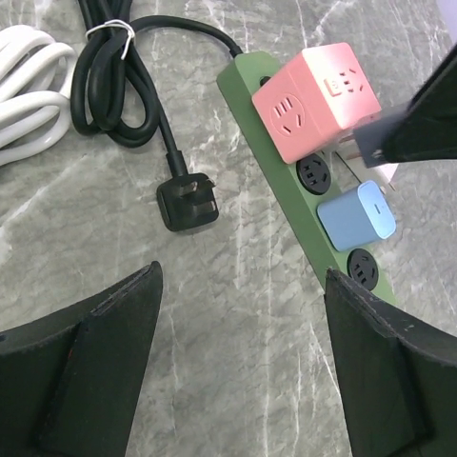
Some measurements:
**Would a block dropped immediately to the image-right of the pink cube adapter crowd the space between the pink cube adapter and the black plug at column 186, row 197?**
no

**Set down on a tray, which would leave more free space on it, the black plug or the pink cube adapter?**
the black plug

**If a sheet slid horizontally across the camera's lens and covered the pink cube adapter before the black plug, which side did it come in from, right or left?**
right

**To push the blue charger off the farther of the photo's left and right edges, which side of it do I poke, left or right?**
right

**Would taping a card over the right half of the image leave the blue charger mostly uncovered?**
no

